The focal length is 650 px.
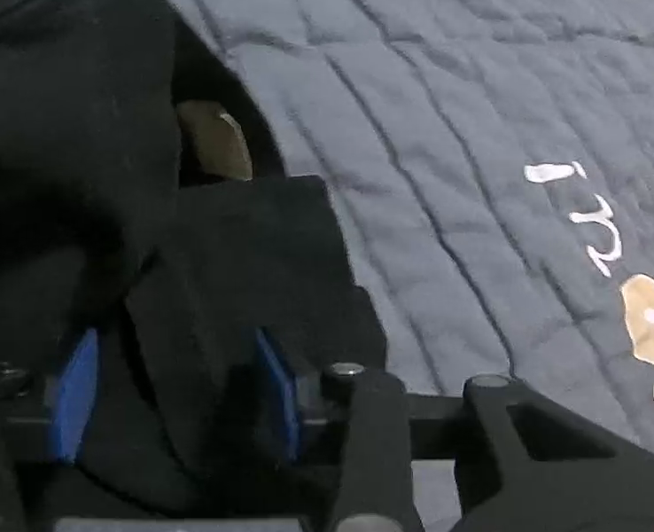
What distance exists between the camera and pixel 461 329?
266 mm

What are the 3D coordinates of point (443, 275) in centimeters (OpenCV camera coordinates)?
(4.9, 0.4, 27.3)

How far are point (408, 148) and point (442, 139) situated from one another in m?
0.027

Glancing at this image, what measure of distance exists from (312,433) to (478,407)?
0.026m

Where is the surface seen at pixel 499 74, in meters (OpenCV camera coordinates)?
(0.107, -0.110, 0.377)

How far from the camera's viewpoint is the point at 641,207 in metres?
0.418

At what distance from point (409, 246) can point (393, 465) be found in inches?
7.61

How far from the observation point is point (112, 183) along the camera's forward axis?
0.123 meters

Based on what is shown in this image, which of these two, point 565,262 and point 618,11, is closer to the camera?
point 565,262

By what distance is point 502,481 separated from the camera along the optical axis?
0.073 metres

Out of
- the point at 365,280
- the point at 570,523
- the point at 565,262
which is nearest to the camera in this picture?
the point at 570,523

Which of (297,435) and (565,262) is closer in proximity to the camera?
(297,435)

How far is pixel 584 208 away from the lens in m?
0.365

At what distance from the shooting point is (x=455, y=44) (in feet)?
1.191

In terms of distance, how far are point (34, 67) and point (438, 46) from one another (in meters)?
0.284

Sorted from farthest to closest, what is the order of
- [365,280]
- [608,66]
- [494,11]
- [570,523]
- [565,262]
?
[608,66]
[494,11]
[565,262]
[365,280]
[570,523]

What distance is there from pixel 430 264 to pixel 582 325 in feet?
0.339

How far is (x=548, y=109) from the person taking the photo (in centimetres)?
39.5

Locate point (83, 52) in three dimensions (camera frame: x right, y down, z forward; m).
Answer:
(-0.045, -0.040, 0.114)

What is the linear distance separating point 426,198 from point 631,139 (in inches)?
10.53

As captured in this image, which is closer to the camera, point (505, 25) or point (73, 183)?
point (73, 183)

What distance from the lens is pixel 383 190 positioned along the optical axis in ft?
0.891

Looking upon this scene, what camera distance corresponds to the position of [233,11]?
267 mm
